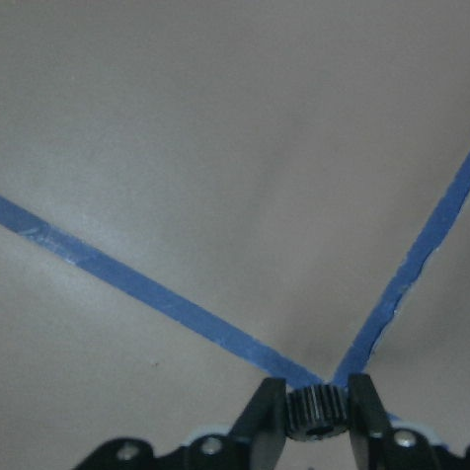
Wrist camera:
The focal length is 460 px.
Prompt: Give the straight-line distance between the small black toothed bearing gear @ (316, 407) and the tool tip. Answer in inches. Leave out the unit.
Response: 0.8

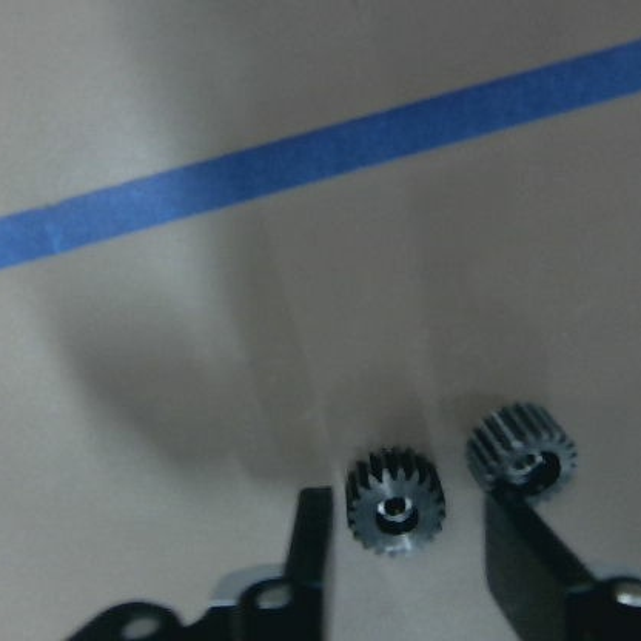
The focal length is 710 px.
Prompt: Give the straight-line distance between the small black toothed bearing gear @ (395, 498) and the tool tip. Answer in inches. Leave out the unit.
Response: 0.4

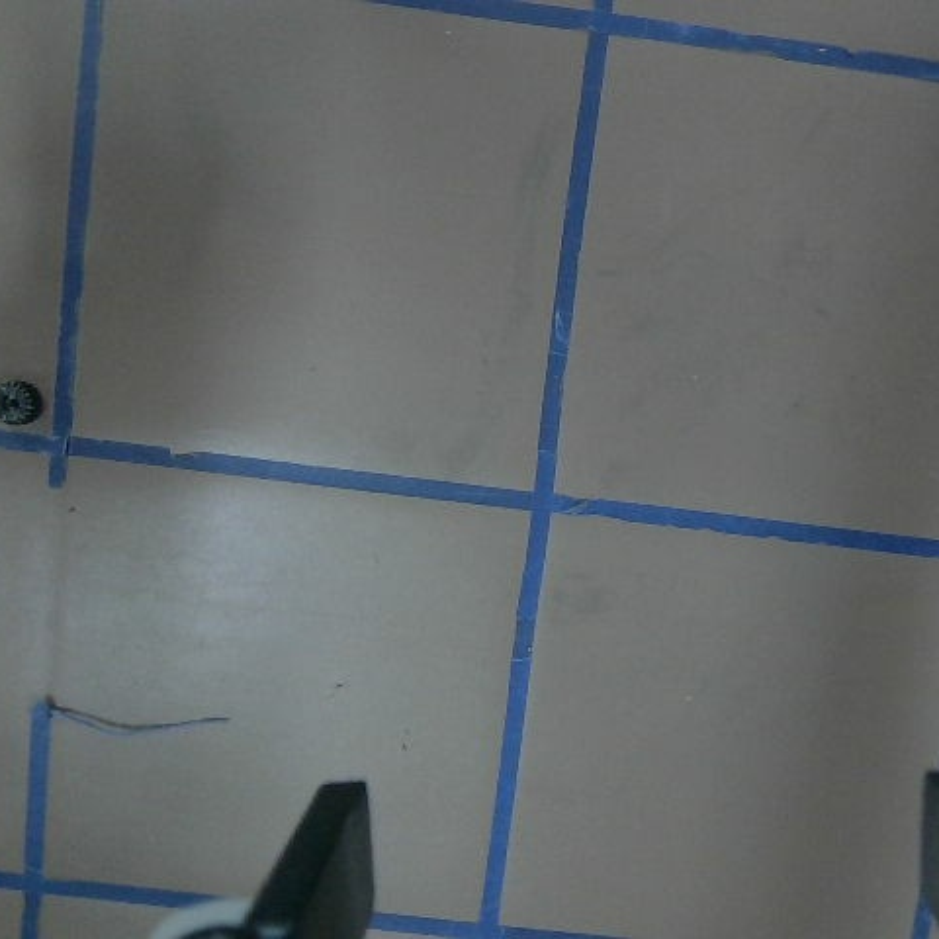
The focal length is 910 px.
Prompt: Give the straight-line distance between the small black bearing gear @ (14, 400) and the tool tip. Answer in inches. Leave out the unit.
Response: 16.8

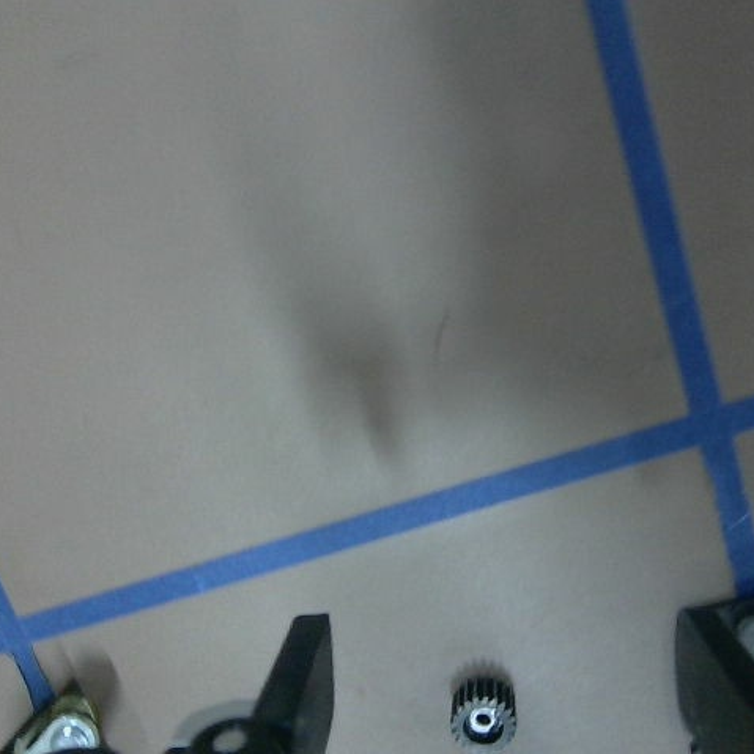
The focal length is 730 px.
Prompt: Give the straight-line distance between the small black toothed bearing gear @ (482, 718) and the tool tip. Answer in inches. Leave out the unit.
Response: 4.5

